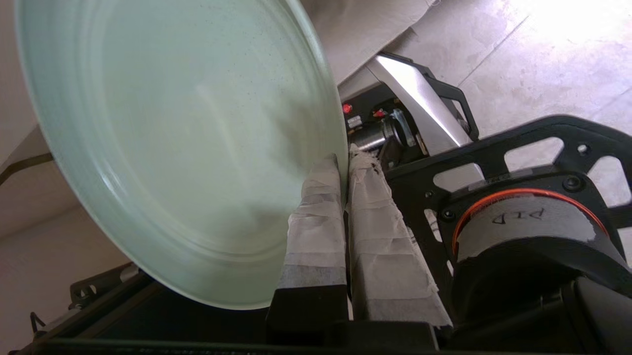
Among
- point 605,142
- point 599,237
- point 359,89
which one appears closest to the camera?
point 599,237

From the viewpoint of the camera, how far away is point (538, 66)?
3.042ft

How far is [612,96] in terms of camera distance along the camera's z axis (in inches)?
35.22

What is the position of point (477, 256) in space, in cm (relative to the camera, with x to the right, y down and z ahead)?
(8.9, 4.4, 17.8)

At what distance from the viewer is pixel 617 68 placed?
34.10 inches

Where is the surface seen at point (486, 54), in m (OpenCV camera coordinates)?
(0.513, -0.378, 0.965)

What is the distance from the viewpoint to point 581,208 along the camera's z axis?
0.633ft

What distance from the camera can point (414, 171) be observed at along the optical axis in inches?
10.14

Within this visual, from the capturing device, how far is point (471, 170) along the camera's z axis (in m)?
0.237

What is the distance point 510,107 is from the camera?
3.268 ft

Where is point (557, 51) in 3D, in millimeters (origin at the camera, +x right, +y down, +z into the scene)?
(682, -363, 898)

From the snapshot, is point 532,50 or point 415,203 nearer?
point 415,203

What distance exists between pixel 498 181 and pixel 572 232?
2.48 inches

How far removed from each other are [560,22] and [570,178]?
938 mm

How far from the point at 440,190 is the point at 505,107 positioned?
935 mm

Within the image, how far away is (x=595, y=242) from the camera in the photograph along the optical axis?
0.528 feet

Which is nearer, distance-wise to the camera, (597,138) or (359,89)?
(597,138)

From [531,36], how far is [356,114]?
546 millimetres

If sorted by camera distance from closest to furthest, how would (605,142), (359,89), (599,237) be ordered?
(599,237)
(605,142)
(359,89)

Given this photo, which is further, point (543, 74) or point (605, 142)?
point (543, 74)

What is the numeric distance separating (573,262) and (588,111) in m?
1.050

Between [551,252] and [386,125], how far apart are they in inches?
32.51

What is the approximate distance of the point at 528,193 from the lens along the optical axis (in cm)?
20.5
